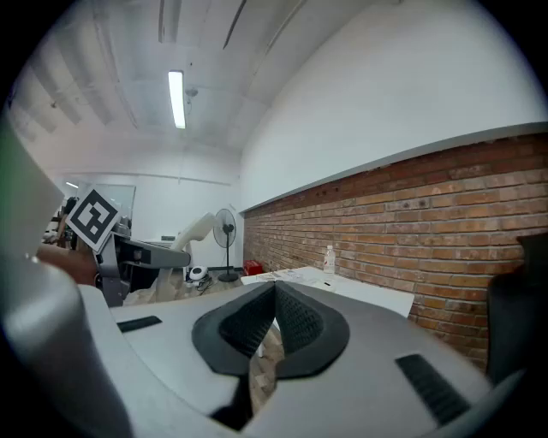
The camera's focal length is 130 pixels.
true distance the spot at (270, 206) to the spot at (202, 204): 184 cm
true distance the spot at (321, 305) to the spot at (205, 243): 315 cm
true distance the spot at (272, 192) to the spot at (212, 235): 204 cm
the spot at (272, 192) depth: 150 cm
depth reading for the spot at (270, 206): 187 cm
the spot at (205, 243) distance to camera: 272 cm
